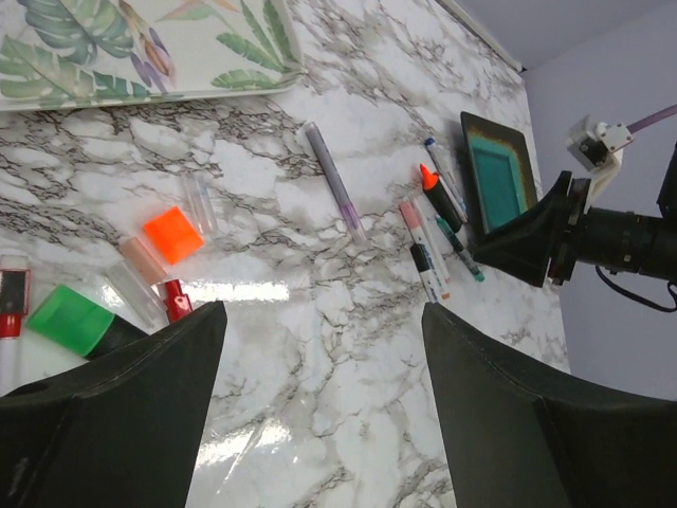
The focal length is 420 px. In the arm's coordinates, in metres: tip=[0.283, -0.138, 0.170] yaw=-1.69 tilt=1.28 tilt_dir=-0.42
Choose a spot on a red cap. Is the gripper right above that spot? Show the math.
Red cap: pixel (177, 302)
Going straight down, the gripper lands at: (158, 339)
Gap right in the image ≈ 0.005 m
Gap up in the image ≈ 0.023 m
Image right, in the arm's axes = (cos(yaw), sin(yaw)) = (cos(-1.69), sin(-1.69)) = (-0.119, -0.993)
Image up, in the arm's axes = (-sin(yaw), cos(yaw)) = (0.993, -0.119)
Move = gap right × image right + gap up × image up = 0.005 × (-0.119, -0.993) + 0.023 × (0.993, -0.119) = (0.022, -0.008) m
Goal = tip + move = (0.283, -0.138) + (0.022, -0.008) = (0.305, -0.146) m
Distance to move = √(0.022² + (-0.008)²) = 0.023 m
Lined up (within 0.02 m)? 0.023 ≥ 0.02, so no
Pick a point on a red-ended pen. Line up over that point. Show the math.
Red-ended pen: pixel (434, 189)
Going straight down, the gripper lands at: (158, 339)
Gap right in the image ≈ 0.293 m
Gap up in the image ≈ 0.189 m
Image right, in the arm's axes = (cos(yaw), sin(yaw)) = (cos(-1.69), sin(-1.69)) = (-0.119, -0.993)
Image up, in the arm's axes = (-sin(yaw), cos(yaw)) = (0.993, -0.119)
Move = gap right × image right + gap up × image up = 0.293 × (-0.119, -0.993) + 0.189 × (0.993, -0.119) = (0.153, -0.313) m
Goal = tip + move = (0.283, -0.138) + (0.153, -0.313) = (0.436, -0.451) m
Distance to move = √(0.153² + (-0.313)²) = 0.348 m
Lined up before moving (within 0.02 m)? 0.348 ≥ 0.02, so no
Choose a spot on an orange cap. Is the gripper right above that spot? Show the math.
Orange cap: pixel (170, 232)
Going straight down, the gripper lands at: (158, 339)
Gap right in the image ≈ -0.005 m, after correcting for the viewing angle (in raw pixels, the point is right of the landing spot)
Gap up in the image ≈ 0.066 m
Image right, in the arm's axes = (cos(yaw), sin(yaw)) = (cos(-1.69), sin(-1.69)) = (-0.119, -0.993)
Image up, in the arm's axes = (-sin(yaw), cos(yaw)) = (0.993, -0.119)
Move = gap right × image right + gap up × image up = -0.005 × (-0.119, -0.993) + 0.066 × (0.993, -0.119) = (0.066, -0.003) m
Goal = tip + move = (0.283, -0.138) + (0.066, -0.003) = (0.349, -0.141) m
Distance to move = √(0.066² + (-0.003)²) = 0.066 m
Lined up (within 0.02 m)? 0.066 ≥ 0.02, so no
